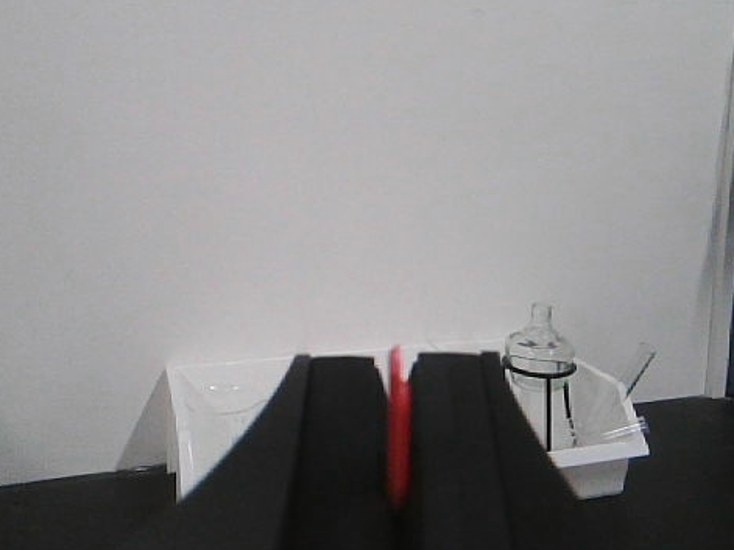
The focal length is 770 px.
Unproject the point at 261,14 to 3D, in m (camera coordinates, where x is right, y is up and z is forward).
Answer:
(-0.115, 0.280, 0.813)

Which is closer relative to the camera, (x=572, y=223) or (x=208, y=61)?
(x=208, y=61)

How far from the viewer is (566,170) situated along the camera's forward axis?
38.45 inches

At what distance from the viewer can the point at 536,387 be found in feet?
2.71

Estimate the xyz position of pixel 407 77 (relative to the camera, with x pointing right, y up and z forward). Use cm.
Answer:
(4.7, 23.1, 88.0)

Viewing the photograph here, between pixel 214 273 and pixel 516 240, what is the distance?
1.247 ft

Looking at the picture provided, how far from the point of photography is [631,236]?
1.03 meters

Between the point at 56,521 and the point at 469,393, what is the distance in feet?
2.50

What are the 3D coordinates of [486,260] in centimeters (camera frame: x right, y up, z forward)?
(15.1, 1.7, 96.8)

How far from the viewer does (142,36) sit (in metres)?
0.78

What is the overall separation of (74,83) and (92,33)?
0.05m

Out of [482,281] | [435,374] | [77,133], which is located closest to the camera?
[435,374]

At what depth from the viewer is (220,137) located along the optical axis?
828mm

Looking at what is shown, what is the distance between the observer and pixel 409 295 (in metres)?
0.94

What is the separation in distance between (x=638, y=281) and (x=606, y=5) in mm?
373

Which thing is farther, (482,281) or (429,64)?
(482,281)

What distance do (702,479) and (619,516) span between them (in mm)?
146

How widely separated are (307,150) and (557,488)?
0.80 metres

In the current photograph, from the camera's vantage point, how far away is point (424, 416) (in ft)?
0.32

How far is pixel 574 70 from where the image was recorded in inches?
37.34

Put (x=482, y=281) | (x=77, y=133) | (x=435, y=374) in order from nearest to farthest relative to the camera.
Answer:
(x=435, y=374) < (x=77, y=133) < (x=482, y=281)

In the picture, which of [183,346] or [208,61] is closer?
[208,61]

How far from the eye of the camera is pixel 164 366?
2.831 ft
